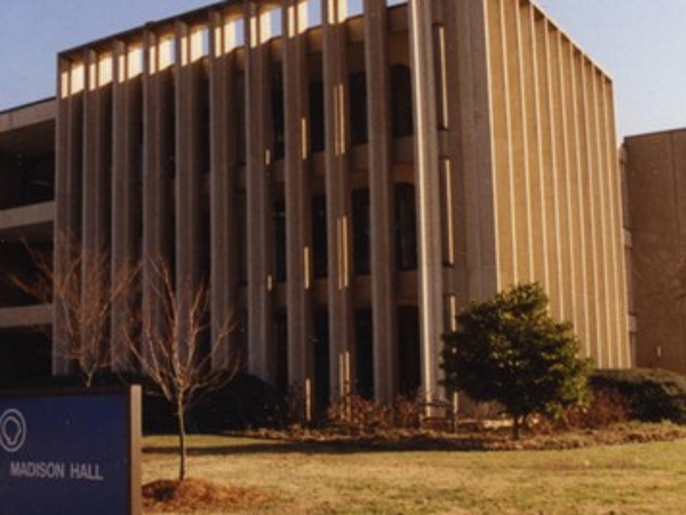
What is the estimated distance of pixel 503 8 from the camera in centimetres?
2745

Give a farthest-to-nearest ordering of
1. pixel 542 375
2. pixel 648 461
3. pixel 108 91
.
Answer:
pixel 108 91 > pixel 542 375 > pixel 648 461

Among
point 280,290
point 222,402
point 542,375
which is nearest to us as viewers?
point 542,375

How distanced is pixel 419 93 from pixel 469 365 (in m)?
8.53

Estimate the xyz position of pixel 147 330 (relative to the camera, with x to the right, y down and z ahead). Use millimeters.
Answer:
(-5170, 1931, 24163)

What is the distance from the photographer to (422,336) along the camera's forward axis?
23.7 metres

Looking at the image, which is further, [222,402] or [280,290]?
[280,290]

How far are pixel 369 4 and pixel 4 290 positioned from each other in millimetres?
21310

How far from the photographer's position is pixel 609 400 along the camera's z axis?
24350 millimetres

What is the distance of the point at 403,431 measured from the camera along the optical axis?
21113 millimetres

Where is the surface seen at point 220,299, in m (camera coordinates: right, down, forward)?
(-3.56, 1.23, 26.74)

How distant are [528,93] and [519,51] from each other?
1492 millimetres

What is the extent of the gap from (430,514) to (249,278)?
55.8 ft

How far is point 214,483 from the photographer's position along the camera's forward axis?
11.3 meters

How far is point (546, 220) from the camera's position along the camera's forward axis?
2929 centimetres

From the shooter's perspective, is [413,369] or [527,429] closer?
[527,429]

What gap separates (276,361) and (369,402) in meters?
3.99

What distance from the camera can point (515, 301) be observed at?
19654 millimetres

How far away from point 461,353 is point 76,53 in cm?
1968

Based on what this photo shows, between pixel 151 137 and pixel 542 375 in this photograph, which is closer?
pixel 542 375

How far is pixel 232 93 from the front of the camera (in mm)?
28911

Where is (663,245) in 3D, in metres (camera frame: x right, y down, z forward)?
(14.03, -0.48, 43.26)

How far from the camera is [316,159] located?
2668 centimetres
